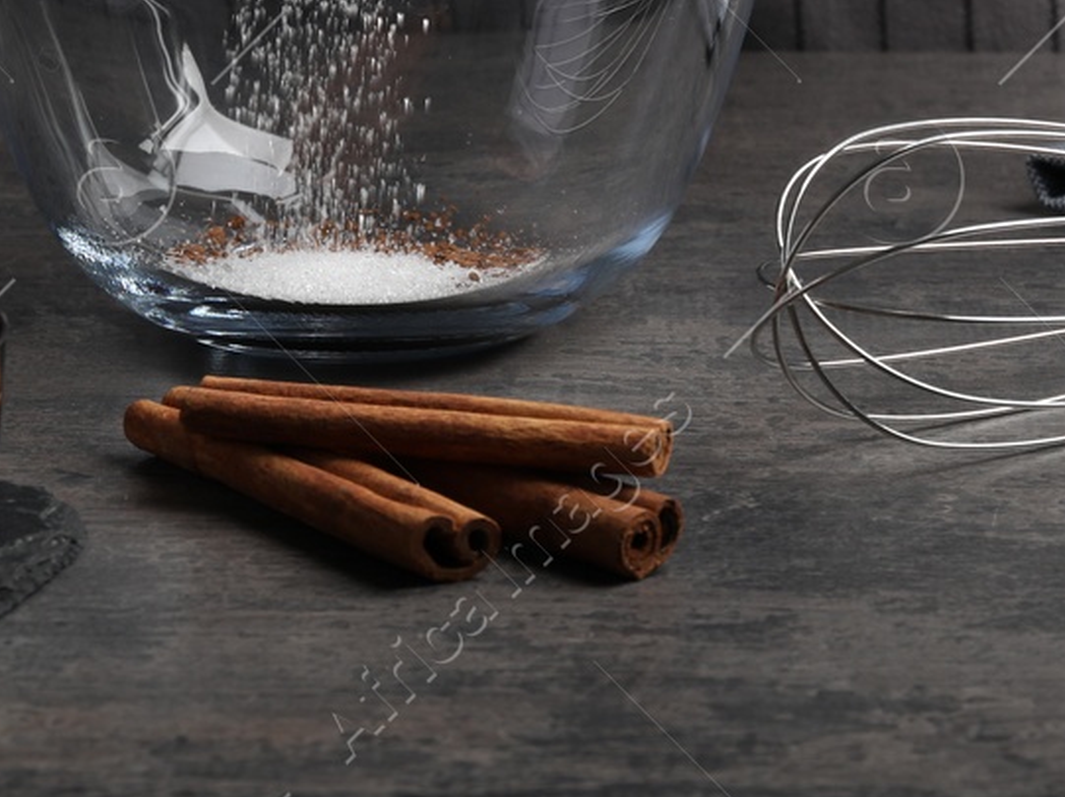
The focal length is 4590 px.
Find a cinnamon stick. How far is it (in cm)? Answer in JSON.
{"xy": [430, 428], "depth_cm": 84.4}
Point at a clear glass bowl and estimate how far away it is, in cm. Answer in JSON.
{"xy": [361, 60], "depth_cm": 91.1}
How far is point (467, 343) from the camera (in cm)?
91.4
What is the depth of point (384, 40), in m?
0.905
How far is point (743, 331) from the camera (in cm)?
92.8
